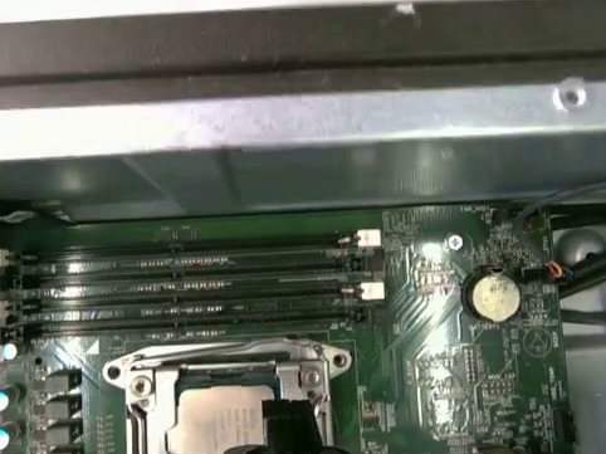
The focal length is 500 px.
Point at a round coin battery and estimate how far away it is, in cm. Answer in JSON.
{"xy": [490, 293], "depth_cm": 20.6}
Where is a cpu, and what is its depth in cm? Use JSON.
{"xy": [218, 428], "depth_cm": 19.8}
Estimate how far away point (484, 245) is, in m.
0.213
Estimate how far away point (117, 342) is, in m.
0.208
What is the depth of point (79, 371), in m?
0.207
